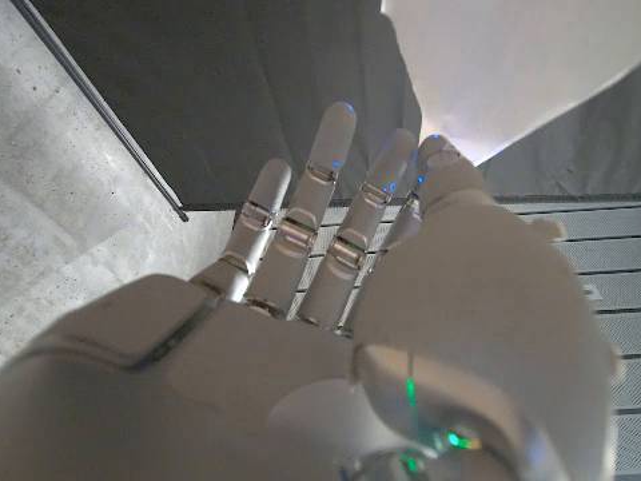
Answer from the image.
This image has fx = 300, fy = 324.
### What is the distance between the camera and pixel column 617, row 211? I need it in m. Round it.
around 1.52 metres

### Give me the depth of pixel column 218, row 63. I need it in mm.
around 623 millimetres

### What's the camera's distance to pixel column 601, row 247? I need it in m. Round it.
around 1.43 metres

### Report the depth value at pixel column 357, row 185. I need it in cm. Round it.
around 85 centimetres

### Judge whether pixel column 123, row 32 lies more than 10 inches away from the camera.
yes

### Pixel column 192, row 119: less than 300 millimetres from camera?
no

